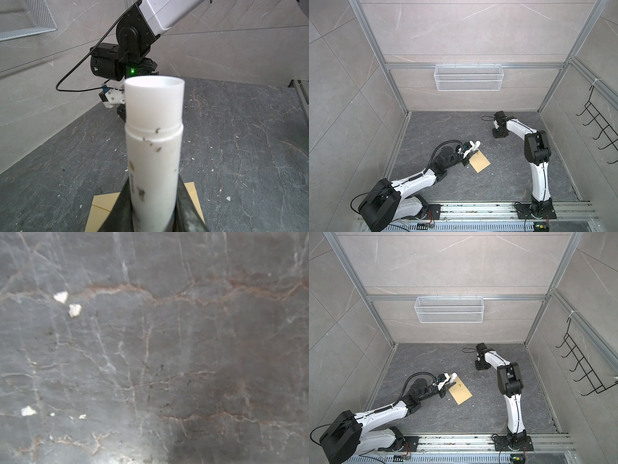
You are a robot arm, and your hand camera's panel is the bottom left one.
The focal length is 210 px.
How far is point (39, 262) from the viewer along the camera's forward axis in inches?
4.17

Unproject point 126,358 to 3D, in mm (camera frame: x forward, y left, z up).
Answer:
(102, 12, -5)

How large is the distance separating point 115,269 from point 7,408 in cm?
8.1

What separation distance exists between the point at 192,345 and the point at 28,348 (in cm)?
7.4

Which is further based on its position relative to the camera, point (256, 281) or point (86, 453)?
point (86, 453)

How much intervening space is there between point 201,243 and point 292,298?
4.5 cm

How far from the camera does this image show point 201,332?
0.09 m

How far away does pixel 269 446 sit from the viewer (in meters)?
0.09

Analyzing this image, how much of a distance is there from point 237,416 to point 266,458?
0.085 feet

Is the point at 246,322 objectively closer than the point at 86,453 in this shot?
Yes

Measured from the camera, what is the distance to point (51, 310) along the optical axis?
0.351 ft

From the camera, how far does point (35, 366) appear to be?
0.364 feet

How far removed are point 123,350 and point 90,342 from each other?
0.050 feet

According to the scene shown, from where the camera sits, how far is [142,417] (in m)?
0.10

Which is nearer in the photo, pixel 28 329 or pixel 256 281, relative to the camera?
pixel 256 281

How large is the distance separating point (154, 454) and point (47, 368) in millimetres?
63

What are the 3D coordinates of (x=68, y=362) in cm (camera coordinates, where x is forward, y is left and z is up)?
(10.8, 3.8, -0.7)

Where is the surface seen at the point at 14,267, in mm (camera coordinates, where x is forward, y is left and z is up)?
(108, 58, 31)

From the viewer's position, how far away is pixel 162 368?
9.9 centimetres

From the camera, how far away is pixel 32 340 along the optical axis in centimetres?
11.0

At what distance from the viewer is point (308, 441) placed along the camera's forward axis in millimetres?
87
